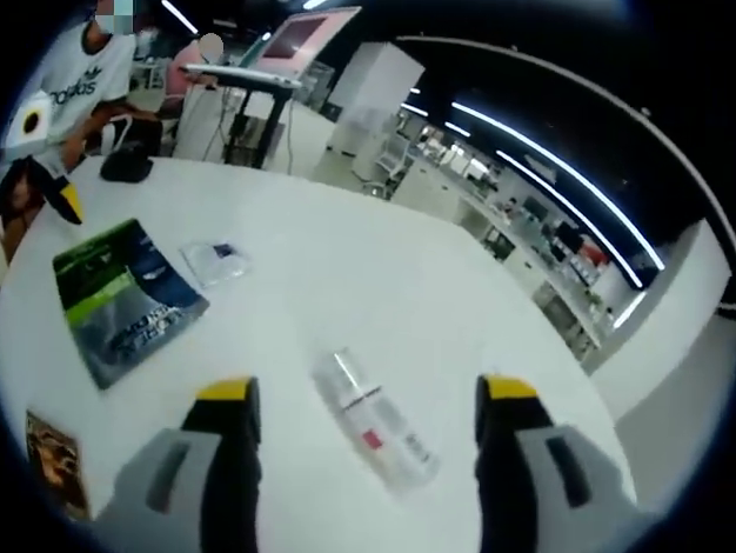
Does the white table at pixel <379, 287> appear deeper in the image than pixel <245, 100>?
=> No
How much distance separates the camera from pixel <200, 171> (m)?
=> 0.306m
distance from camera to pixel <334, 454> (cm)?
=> 13.8cm
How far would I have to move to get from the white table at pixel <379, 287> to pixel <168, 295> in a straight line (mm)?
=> 241mm
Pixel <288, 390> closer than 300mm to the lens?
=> Yes
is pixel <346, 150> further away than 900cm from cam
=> No
